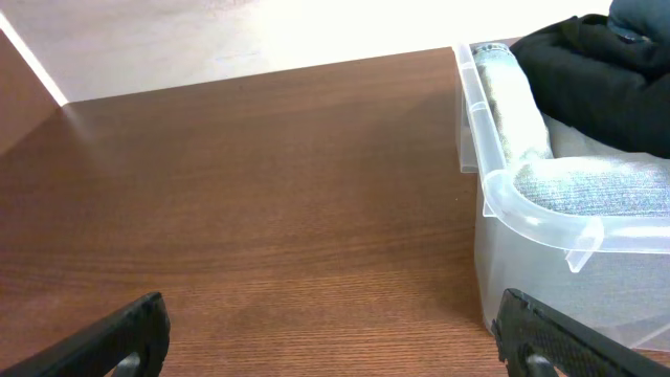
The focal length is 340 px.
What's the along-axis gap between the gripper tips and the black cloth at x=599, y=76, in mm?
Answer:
Around 154 millimeters to go.
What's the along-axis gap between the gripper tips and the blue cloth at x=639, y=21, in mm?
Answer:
Around 190 millimeters to go.
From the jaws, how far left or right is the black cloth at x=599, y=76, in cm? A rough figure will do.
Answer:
17 centimeters right, roughly.
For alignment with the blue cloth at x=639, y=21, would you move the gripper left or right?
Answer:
Looks like right.
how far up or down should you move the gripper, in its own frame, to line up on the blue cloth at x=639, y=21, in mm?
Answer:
Shift 74 millimeters up.
